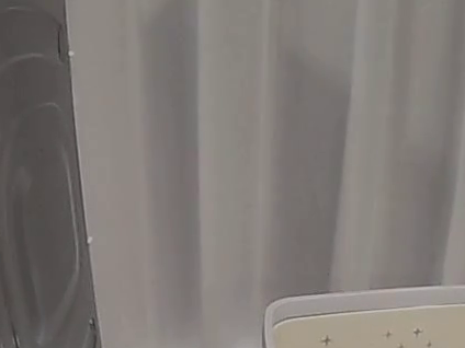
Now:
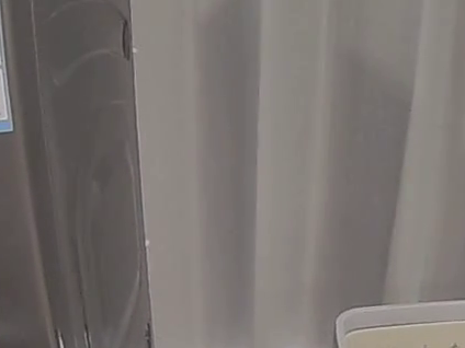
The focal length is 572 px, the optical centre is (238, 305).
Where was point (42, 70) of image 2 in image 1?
out of view
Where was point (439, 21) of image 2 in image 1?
[375, 17]
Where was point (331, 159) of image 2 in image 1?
[275, 155]
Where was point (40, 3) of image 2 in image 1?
out of view
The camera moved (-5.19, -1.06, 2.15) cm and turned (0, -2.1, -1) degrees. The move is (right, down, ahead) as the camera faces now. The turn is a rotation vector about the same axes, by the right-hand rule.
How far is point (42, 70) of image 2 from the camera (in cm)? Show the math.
Same point in image 1: out of view, so can't triangulate
Depth by eye ≈ 32.0 cm
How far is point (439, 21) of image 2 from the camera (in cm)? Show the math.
Same point in image 1: (375, 17)
Lens distortion: too large to triangulate
Depth by eye ≈ 75.9 cm
